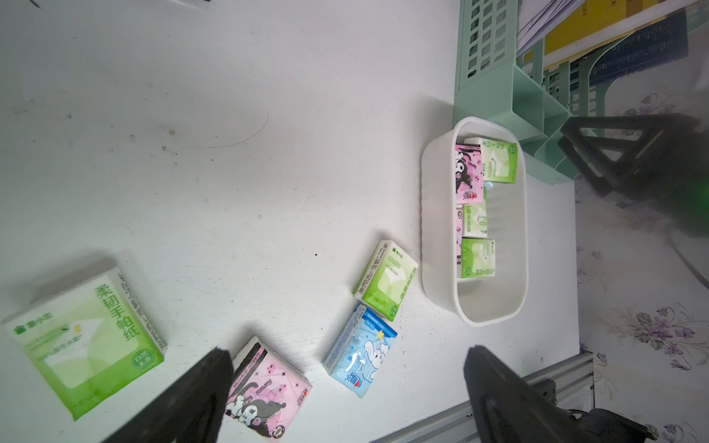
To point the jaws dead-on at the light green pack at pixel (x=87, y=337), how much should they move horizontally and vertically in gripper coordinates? Left: 6.8 inches / down: 2.0 inches
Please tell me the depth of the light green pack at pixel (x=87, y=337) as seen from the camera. About 6.4 inches
